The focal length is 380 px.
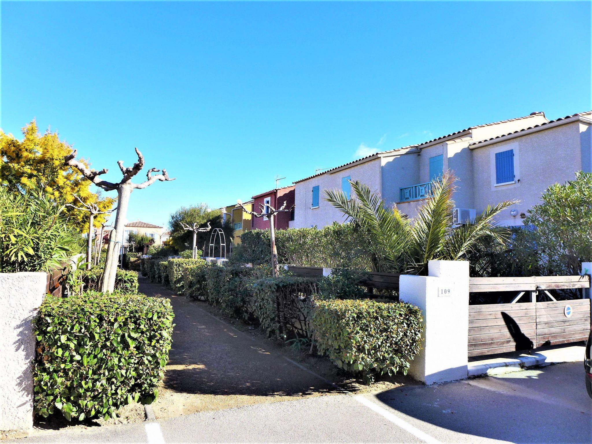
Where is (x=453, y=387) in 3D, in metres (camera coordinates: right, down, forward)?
(2.10, 2.21, 5.05)

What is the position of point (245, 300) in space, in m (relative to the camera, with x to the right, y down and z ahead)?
(-1.17, 1.82, 8.73)

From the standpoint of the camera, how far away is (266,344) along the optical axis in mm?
7211

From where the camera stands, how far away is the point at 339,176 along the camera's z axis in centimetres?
2169

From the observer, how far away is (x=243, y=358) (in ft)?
20.7

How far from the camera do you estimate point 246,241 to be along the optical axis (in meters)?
18.3

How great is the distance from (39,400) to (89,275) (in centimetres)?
471

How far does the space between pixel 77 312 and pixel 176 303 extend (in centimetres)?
874

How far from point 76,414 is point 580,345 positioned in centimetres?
829

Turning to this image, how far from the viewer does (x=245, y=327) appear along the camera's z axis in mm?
8570

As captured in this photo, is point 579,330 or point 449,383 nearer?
point 449,383

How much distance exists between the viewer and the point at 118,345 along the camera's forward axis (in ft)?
12.1

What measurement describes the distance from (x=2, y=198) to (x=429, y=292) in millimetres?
5643

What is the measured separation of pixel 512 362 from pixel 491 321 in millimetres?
802

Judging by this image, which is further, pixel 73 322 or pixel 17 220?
pixel 17 220

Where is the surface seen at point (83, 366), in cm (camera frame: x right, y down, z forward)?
(-202, 138, 359)

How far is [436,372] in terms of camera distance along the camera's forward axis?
5.16 meters

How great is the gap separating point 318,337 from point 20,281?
347 centimetres

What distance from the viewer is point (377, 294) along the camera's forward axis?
6488 millimetres

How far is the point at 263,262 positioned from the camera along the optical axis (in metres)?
16.1

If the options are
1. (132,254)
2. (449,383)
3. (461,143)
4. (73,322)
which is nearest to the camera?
(73,322)

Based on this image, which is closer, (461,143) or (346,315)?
(346,315)

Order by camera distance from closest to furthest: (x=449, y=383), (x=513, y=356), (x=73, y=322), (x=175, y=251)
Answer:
(x=73, y=322) < (x=449, y=383) < (x=513, y=356) < (x=175, y=251)
